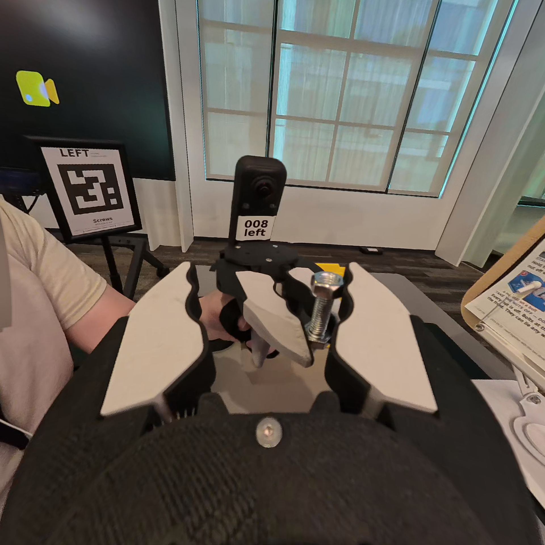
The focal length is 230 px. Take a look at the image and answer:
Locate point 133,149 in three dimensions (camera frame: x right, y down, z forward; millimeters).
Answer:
(-751, -667, 1239)

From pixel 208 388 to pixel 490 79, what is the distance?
3852 millimetres

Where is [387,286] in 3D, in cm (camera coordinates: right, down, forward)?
(37.0, 4.4, 73.4)

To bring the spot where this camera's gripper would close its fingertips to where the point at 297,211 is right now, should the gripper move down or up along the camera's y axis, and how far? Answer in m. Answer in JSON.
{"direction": "up", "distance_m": 0.774}

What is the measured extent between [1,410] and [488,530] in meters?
0.396

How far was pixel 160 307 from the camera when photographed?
0.298ft

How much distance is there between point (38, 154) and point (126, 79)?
2.526ft

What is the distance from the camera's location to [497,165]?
2.457m

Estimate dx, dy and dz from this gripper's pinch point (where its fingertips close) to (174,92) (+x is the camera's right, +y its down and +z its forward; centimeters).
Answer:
(-90.4, -165.6, 196.1)

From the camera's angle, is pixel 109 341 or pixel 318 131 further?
pixel 318 131

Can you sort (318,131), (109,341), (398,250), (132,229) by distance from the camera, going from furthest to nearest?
(398,250) > (318,131) > (132,229) > (109,341)

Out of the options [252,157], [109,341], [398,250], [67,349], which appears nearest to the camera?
[109,341]

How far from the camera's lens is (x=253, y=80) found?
7.717 ft

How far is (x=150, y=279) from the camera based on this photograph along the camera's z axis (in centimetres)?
203.3

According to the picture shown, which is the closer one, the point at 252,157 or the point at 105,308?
the point at 252,157

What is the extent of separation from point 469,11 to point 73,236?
3781mm

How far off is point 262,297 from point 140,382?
0.095m

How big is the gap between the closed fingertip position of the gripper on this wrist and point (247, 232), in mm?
99

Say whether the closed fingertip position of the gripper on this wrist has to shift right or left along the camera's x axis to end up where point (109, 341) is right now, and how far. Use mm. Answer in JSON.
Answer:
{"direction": "left", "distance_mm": 53}

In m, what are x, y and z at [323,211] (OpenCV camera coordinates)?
(0.652, -0.779, 2.927)

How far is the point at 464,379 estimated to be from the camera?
0.215 ft

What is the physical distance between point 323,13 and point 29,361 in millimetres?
3255

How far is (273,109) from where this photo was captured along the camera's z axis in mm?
2477

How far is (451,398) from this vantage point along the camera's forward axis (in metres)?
0.060

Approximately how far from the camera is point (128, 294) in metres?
1.433

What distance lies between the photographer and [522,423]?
356mm

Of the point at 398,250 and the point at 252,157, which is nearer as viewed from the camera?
the point at 252,157
